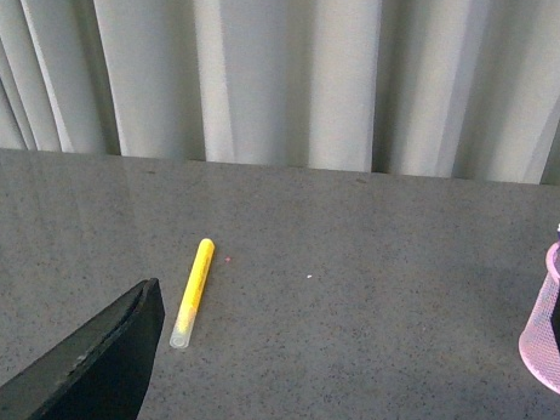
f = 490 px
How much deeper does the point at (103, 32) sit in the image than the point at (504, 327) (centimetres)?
15 cm.
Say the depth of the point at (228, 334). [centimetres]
42 cm.
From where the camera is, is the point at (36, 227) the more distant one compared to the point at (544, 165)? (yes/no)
No.
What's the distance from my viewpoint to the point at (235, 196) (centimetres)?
61 cm.
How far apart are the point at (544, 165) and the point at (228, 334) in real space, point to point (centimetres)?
49 cm.
